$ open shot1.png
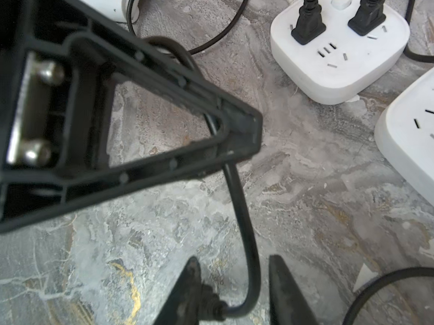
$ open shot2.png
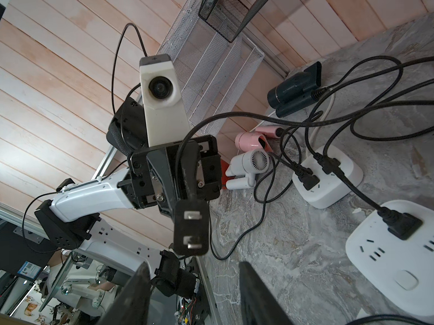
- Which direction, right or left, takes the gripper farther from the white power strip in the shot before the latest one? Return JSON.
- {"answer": "left"}
